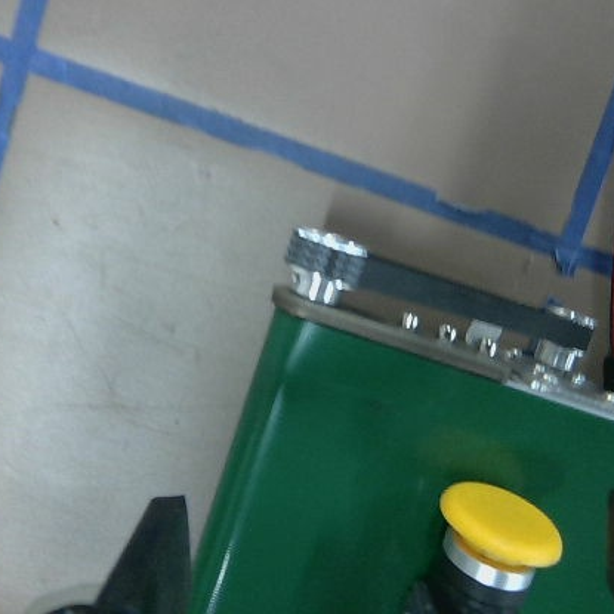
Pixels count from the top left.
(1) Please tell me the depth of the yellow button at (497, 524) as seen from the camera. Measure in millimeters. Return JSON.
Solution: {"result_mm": 221}
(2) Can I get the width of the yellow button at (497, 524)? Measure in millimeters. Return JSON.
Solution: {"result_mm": 24}
